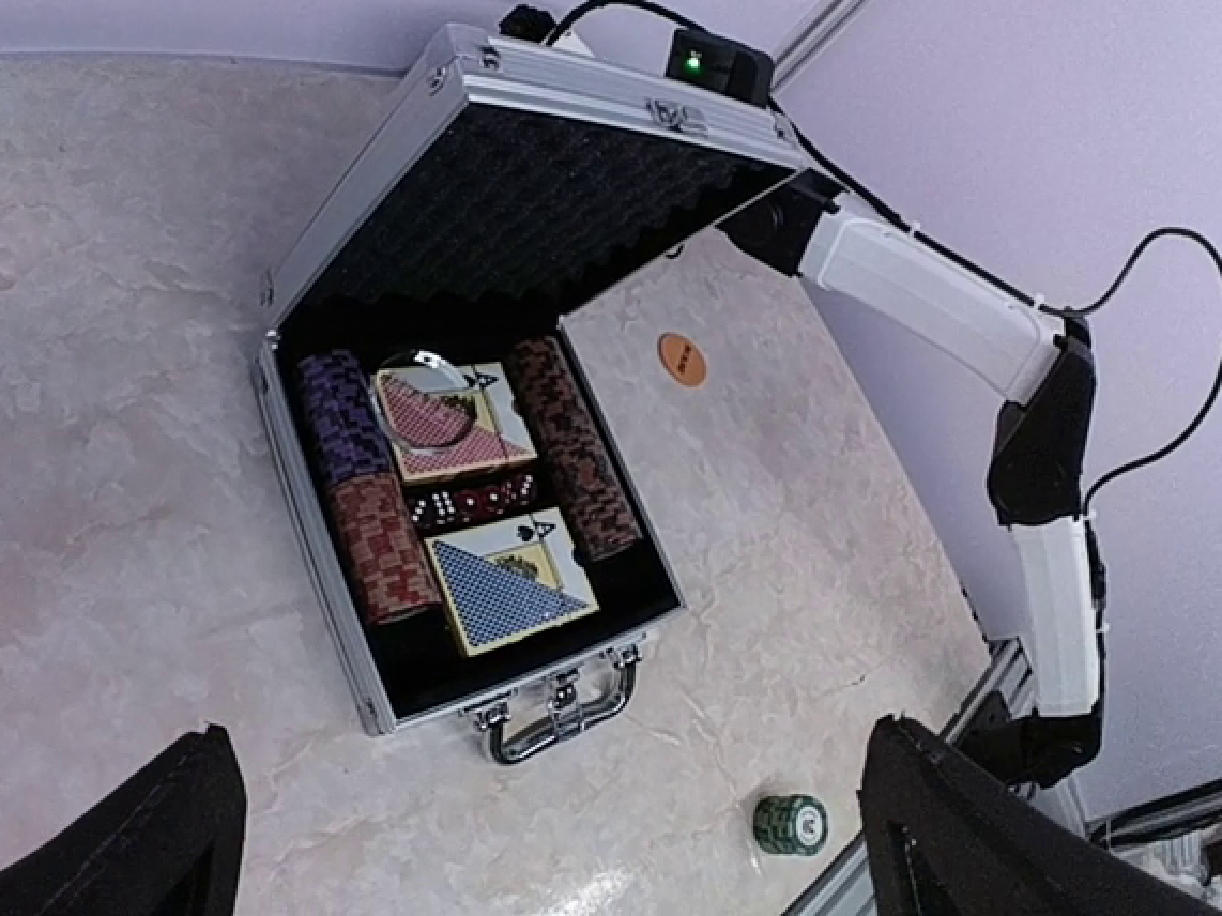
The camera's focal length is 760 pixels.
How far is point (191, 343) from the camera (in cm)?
38.4
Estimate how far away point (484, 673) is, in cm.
35.5
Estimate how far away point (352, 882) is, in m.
0.292
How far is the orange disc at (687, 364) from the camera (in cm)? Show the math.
Real span ≈ 5.0 cm
Edges: (661, 338), (703, 380)
Span in pixels = √((703 - 661)² + (380 - 338)²) = 59 px
Depth = focal length × real span / span in pixels = 760 × 5.0 / 59 = 64.4 cm
